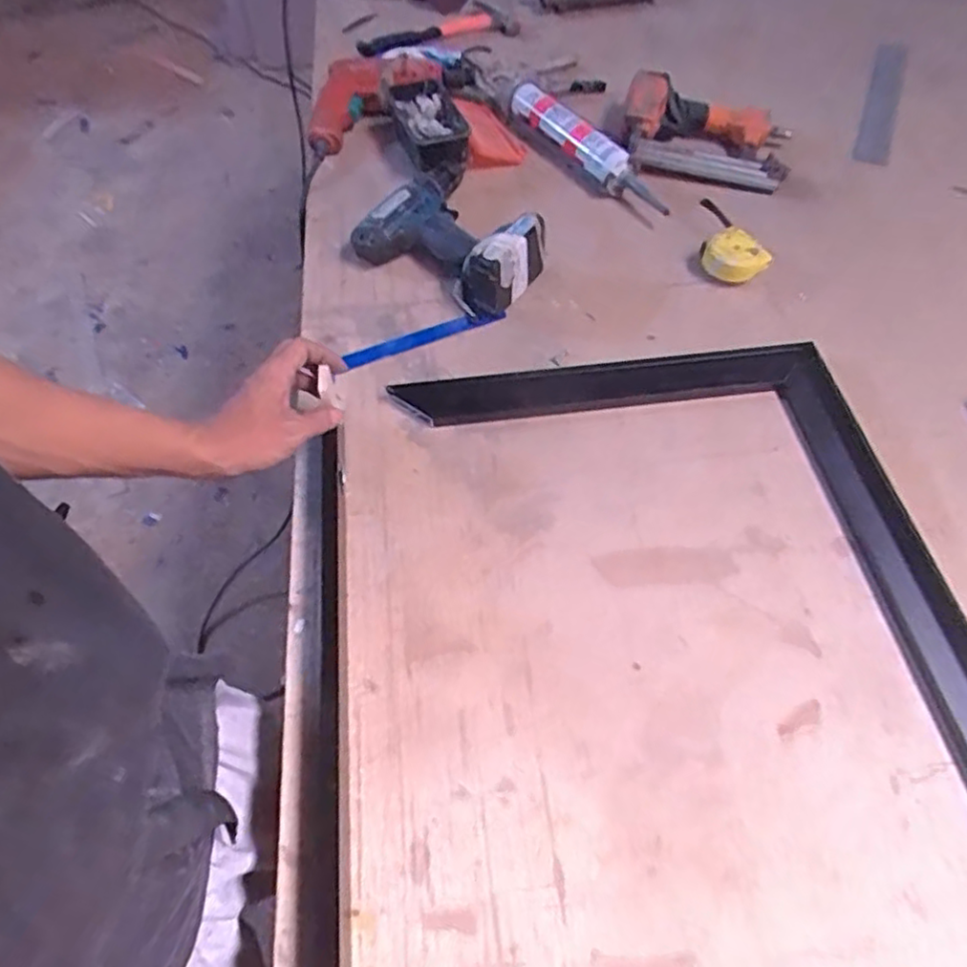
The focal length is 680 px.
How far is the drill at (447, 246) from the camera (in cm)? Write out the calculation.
Edges: (378, 203), (535, 281)
True size ≈ 20.6 cm
Size in the image = √((535 − 378)² + (281 − 203)²) = 175 px
Depth = focal length × true size / size in the image = 680 × 20.6 / 175 = 80.0 cm
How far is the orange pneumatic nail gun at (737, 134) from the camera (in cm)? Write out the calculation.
Edges: (623, 105), (788, 137)
True size ≈ 22.9 cm
Size in the image = √((788 − 623)² + (137 − 105)²) = 168 px
Depth = focal length × true size / size in the image = 680 × 22.9 / 168 = 92.7 cm
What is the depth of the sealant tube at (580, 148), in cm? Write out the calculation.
Edges: (514, 88), (669, 214)
True size ≈ 26.8 cm
Size in the image = √((669 − 514)² + (214 − 88)²) = 200 px
Depth = focal length × true size / size in the image = 680 × 26.8 / 200 = 91.1 cm
